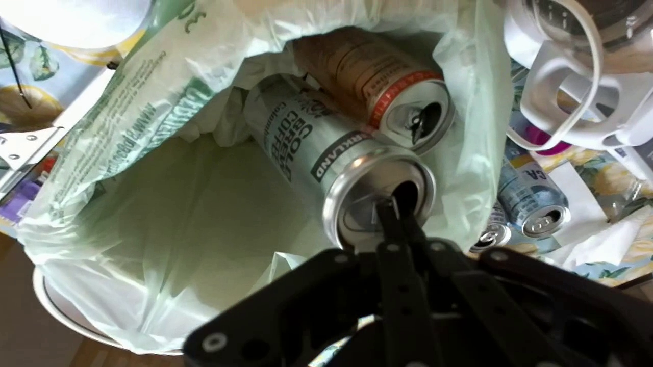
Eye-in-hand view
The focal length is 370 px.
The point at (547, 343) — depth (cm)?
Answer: 7.6 centimetres
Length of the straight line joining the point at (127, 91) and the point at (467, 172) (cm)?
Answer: 18.4 centimetres
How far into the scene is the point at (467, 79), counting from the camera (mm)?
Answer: 187 millimetres
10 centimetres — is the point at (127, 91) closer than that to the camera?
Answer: nope
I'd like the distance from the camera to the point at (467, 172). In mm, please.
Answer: 213 millimetres
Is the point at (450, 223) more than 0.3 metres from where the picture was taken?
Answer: nope
